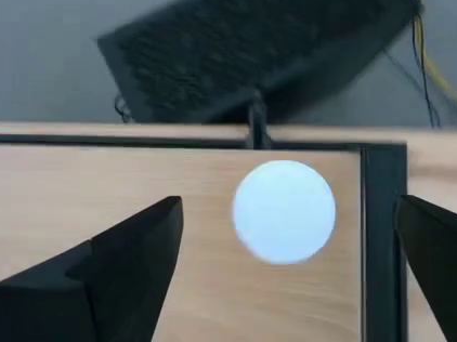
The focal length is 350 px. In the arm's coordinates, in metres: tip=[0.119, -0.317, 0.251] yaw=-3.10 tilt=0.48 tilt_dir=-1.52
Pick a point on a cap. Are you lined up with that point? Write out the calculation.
Cap: pixel (284, 212)
Where the gripper would land: (280, 203)
Gap right in the image ~ 0.001 m
Gap up in the image ~ -0.004 m
Image right, in the arm's axes = (cos(yaw), sin(yaw)) = (cos(-3.10), sin(-3.10)) = (-0.999, -0.042)
Image up, in the arm's axes = (-sin(yaw), cos(yaw)) = (0.042, -0.999)
Move = gap right * image right + gap up * image up = 0.001 * (-0.999, -0.042) + (-0.004) * (0.042, -0.999) = (-0.001, 0.004) m
Target = tip + move = (0.119, -0.317) + (-0.001, 0.004) = (0.118, -0.313) m
Length of the move = sqrt((-0.001)**2 + 0.004**2) = 0.004 m
Lined up (within 0.02 m)? 0.004 < 0.02, so yes
